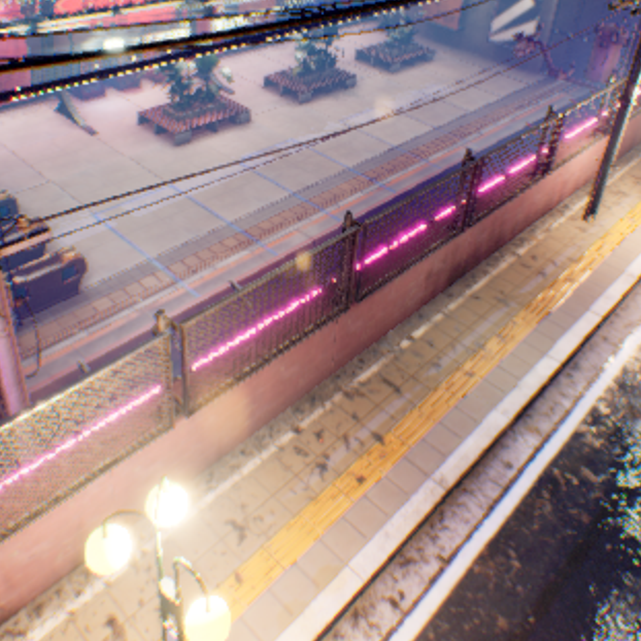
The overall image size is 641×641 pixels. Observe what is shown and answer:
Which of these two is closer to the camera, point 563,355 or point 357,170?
point 563,355

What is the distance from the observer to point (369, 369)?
883 centimetres

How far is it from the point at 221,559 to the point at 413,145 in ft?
75.8

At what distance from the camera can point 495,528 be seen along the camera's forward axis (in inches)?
297

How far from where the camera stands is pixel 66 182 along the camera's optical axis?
23.0 m

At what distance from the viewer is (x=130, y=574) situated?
6.72 meters

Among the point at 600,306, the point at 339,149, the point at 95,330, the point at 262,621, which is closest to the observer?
the point at 262,621

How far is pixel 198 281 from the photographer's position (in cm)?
1952

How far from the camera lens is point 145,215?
21810 mm

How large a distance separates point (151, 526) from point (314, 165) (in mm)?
19915

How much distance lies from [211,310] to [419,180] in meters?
20.3

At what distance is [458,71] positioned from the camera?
34.6 m

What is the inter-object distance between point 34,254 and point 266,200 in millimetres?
7749

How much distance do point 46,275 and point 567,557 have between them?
14.6 m

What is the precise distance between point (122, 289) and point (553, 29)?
92.4ft

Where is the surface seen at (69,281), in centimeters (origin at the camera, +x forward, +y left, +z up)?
(1821, 681, 122)

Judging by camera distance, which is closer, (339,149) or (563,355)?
(563,355)

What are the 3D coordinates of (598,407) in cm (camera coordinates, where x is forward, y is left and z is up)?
(891, -365, -105)

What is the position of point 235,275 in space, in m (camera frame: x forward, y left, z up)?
(19.85, 2.51, 1.51)

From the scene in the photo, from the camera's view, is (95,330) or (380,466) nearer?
(380,466)

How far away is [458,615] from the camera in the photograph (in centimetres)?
687

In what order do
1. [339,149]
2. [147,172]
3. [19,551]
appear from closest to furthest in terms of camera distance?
[19,551] < [147,172] < [339,149]

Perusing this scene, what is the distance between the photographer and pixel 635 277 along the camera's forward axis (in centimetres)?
1077
